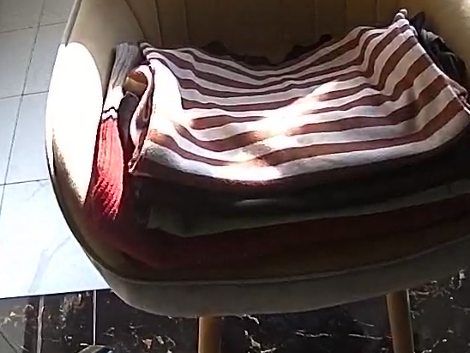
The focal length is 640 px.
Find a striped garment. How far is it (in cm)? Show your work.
Pixel: (364, 101)
Edges: (131, 128), (460, 84)
Span in pixels = sqrt((460 - 131)^2 + (128 - 84)^2) = 332 px
Actual span: about 35.8 cm
Distance = focal length * actual span / span in pixels = 640 * 35.8 / 332 = 69.0 cm
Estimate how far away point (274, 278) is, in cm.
70.1
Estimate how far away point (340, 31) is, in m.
0.93
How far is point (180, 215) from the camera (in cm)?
64.9
